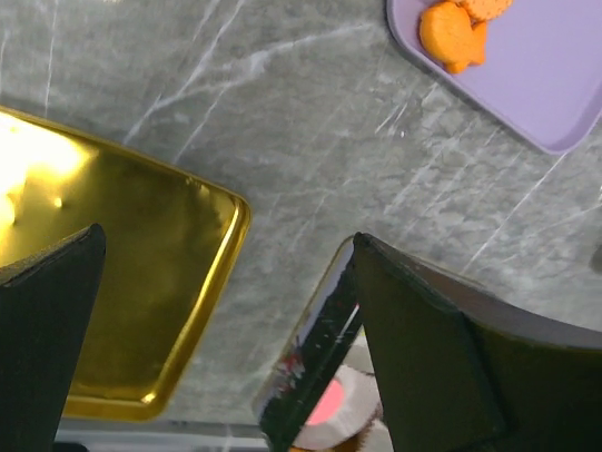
Q: If the orange fish cookie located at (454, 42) were moved farther out on its current side of the gripper, which way would it go in the image, right or left?
A: Right
Q: Would lifting the orange fish cookie straight up in the picture leave it on the right side of the image?
A: Yes
Q: If you stood beside the camera facing the same way as the lens, which side is the gold tin located at (12, 182) on, right or left?
A: Left
Q: From which side should air be blown at the gold tin located at (12, 182) to move it toward the photo's middle, left or right?
A: Left
